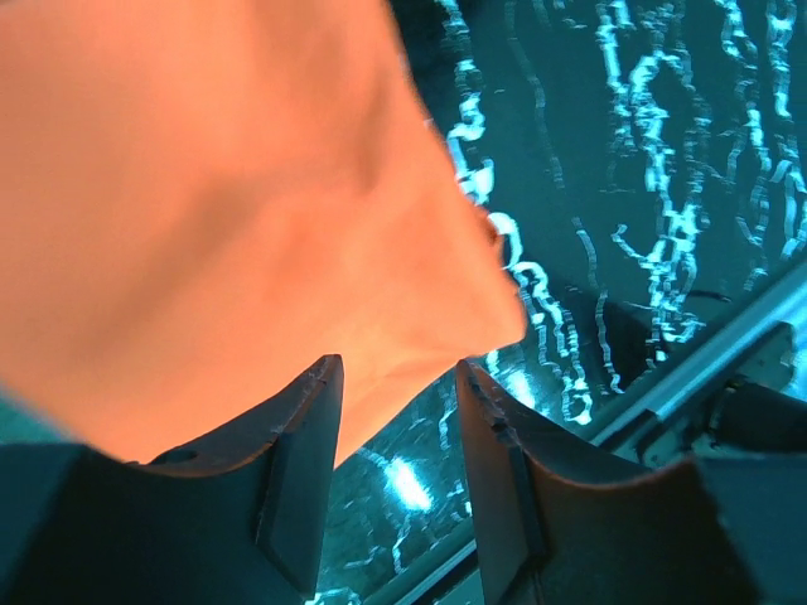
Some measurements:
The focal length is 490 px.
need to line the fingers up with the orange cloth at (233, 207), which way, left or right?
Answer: left
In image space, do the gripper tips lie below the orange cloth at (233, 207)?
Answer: yes
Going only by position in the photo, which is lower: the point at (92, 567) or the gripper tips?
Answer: the point at (92, 567)
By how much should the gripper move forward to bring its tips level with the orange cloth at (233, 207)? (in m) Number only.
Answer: 0.078
